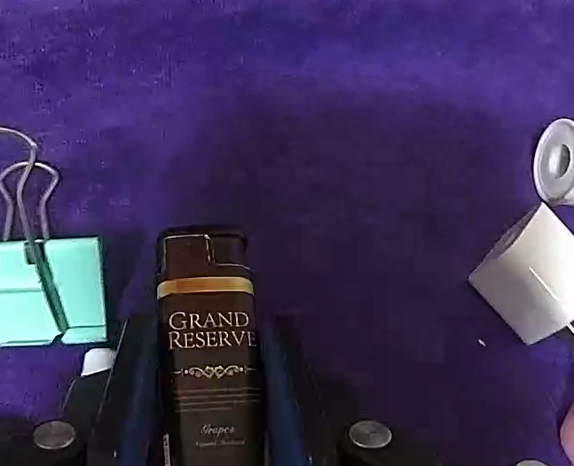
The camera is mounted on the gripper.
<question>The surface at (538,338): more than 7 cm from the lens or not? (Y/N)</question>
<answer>Y</answer>
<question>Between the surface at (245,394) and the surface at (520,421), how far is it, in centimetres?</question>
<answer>Measured point to point, the surface at (520,421) and the surface at (245,394) are 8.6 cm apart.</answer>
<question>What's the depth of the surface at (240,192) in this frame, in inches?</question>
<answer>The camera is separated from the surface at (240,192) by 6.1 in.</answer>
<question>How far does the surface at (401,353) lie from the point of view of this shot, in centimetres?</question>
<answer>Measured from the camera, the surface at (401,353) is 14.5 cm away.</answer>
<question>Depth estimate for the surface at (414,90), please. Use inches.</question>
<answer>Relative to the camera, the surface at (414,90) sits at a depth of 7.4 in.</answer>
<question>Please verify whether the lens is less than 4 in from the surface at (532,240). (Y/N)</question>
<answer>N</answer>
